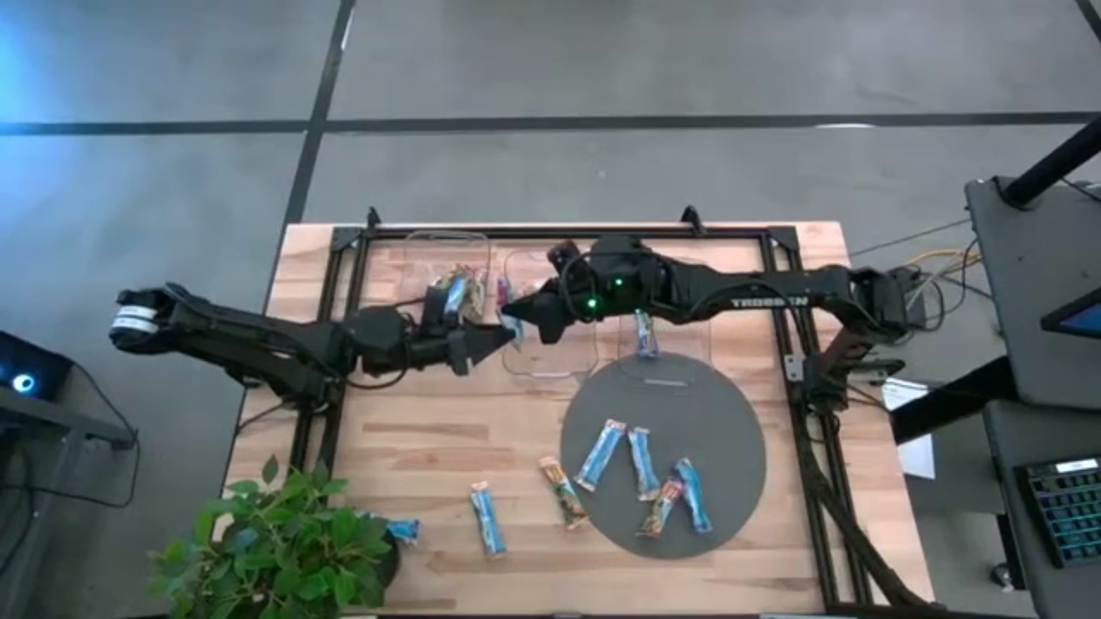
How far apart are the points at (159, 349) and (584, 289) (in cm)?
56.0
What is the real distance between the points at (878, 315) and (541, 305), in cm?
41.6
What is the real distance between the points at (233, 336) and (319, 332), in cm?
10.3
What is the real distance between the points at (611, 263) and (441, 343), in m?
0.27
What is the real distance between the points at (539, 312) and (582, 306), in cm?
8.0
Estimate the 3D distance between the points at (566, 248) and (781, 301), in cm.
27.8
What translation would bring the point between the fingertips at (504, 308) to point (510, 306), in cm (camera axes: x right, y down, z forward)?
0.9, -0.2, -1.5
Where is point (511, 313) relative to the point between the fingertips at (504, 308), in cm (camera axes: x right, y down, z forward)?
1.1, 0.7, -1.2
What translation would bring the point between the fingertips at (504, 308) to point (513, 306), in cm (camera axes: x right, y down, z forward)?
1.4, -0.2, -1.8
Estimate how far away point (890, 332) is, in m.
0.66
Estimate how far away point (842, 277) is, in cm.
65.6
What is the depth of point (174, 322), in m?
0.69
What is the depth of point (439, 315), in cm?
76.5
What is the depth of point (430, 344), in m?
0.77
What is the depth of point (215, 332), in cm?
69.9
